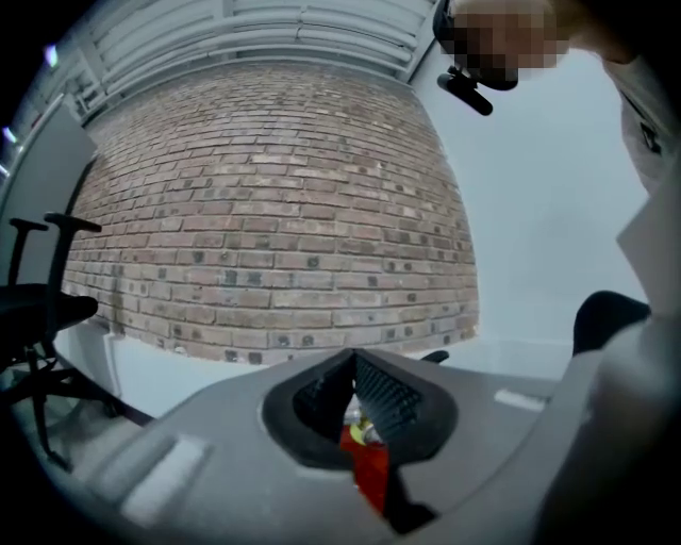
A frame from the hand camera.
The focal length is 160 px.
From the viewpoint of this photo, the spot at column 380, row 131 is 66.0 cm away.
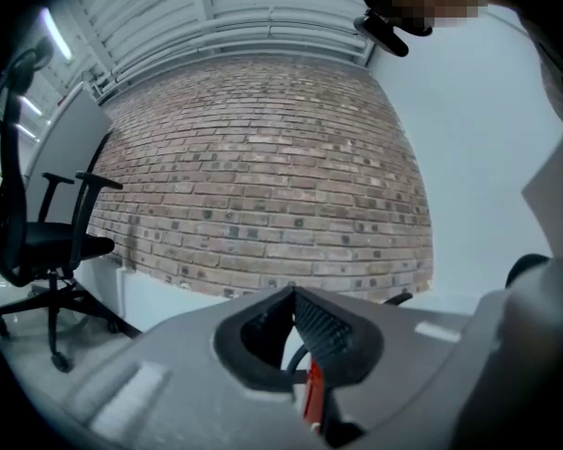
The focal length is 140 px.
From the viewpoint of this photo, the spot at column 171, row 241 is 49.3 cm away.
